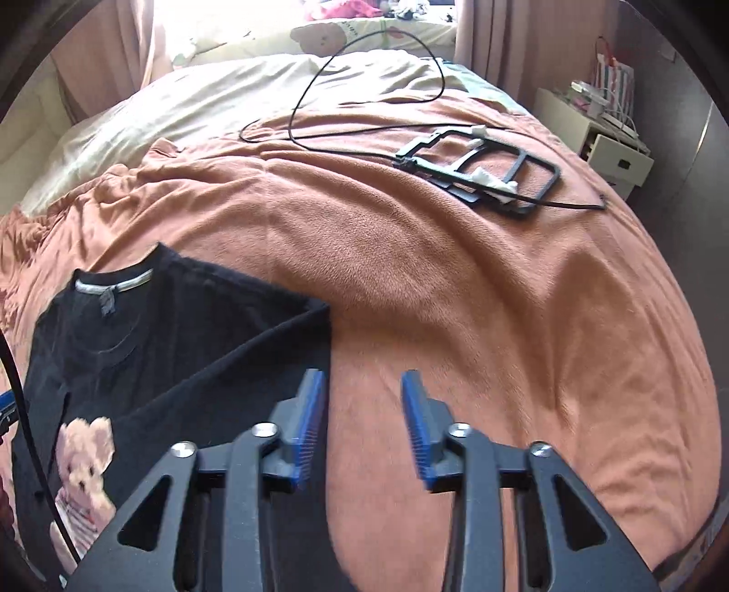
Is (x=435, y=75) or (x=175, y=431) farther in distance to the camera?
(x=435, y=75)

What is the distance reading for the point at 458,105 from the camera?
1.285 ft

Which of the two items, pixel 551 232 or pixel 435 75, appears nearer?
pixel 551 232

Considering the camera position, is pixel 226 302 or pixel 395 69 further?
pixel 395 69

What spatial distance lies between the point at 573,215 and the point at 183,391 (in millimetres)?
338

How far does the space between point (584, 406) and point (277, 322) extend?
22.1 cm

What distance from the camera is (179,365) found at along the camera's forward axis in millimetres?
158

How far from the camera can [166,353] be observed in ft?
0.527

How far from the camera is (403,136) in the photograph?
0.991 ft

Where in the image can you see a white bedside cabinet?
[611,146]

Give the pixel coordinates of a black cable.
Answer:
[28,437]

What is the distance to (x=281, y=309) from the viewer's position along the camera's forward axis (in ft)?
0.557

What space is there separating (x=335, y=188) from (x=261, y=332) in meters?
0.124

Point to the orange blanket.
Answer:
(501, 319)

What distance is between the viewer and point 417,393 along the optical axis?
0.095m

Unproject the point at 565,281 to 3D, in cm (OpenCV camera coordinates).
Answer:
(15.5, -2.2, 18.4)

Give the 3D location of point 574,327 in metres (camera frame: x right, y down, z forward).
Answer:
(0.162, 0.014, 0.180)

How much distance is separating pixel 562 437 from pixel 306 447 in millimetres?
174

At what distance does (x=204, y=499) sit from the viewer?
58mm

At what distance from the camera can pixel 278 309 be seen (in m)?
0.169
